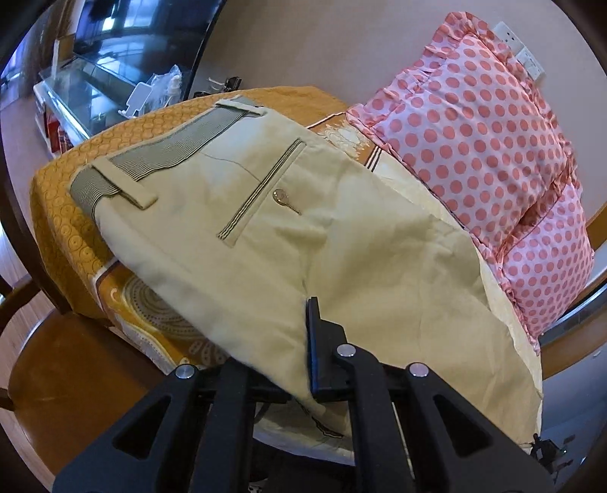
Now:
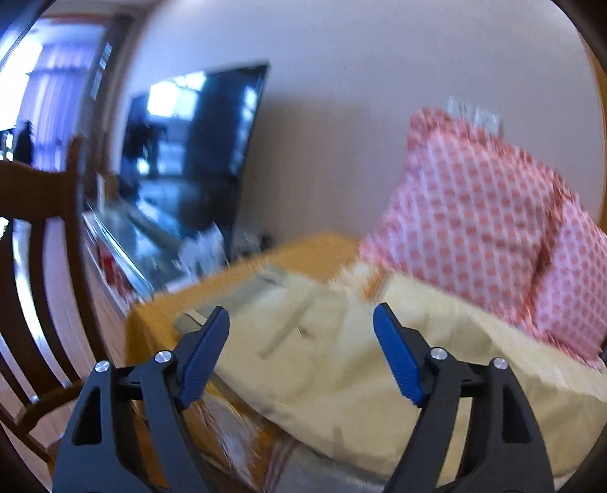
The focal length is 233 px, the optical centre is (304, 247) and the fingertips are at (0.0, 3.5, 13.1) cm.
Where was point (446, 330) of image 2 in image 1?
[447, 243]
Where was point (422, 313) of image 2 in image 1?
[422, 209]
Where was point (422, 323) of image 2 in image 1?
[424, 223]
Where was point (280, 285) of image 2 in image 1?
[257, 117]
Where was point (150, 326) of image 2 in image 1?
[46, 196]
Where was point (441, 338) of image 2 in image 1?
[441, 251]
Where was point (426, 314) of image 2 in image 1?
[426, 213]
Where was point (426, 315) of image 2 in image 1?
[427, 214]
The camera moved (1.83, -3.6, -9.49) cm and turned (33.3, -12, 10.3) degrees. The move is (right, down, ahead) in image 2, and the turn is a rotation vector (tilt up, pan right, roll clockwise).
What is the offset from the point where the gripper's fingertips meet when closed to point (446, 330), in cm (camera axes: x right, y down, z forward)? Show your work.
Same point in image 1: (447, 243)
Lens distortion: too large to triangulate
Estimated depth ~ 27.1 cm
Right of the camera ~ 20.3 cm
Down from the camera ~ 11.9 cm
Offset = (right, down, depth) - fingertips = (20.3, 11.9, 27.1) - (0.0, 3.5, 13.1) = (20.3, 8.4, 14.0) cm
Between the fingers? no
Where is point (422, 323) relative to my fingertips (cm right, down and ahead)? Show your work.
Same point in image 1: (424, 223)
Lens distortion: too large to triangulate
Estimated depth ~ 29.0 cm
Right of the camera ~ 17.0 cm
Down from the camera ~ 10.8 cm
Offset = (right, down, depth) - fingertips = (17.0, 10.8, 29.0) - (0.0, 3.5, 13.1) = (17.0, 7.3, 15.9) cm
Between the fingers? no
